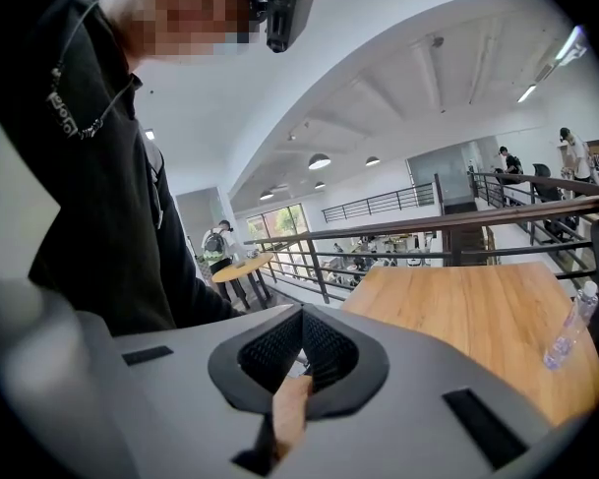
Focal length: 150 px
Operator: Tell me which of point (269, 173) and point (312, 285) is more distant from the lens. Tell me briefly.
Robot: Point (269, 173), it's more distant.
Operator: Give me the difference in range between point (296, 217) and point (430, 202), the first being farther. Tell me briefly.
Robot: By about 3.60 meters.
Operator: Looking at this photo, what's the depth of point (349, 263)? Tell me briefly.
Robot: Depth: 7.27 meters.
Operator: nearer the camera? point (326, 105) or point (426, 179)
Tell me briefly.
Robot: Point (326, 105), I think.
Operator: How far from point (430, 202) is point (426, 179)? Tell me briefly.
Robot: approx 0.90 meters
